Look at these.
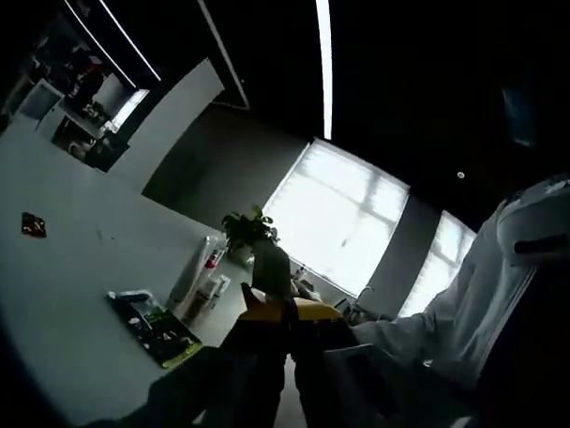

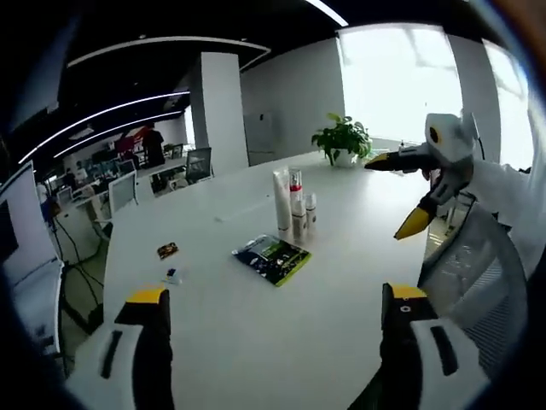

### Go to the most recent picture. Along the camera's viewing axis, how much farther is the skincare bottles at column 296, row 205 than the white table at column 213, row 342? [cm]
19

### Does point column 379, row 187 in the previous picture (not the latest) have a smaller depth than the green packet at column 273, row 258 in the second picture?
no

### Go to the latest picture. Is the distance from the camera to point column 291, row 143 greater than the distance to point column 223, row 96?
yes

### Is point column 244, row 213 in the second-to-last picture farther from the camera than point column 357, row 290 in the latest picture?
yes

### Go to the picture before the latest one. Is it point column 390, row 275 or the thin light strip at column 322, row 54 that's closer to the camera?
thin light strip at column 322, row 54

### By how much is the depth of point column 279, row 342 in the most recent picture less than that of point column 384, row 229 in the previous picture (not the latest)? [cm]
233

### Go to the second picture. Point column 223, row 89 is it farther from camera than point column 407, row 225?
yes

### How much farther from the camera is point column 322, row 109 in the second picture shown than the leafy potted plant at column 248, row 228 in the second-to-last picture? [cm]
134

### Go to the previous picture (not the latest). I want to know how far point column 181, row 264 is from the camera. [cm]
57

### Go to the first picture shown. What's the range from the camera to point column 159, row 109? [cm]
203

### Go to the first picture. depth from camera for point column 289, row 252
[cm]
266

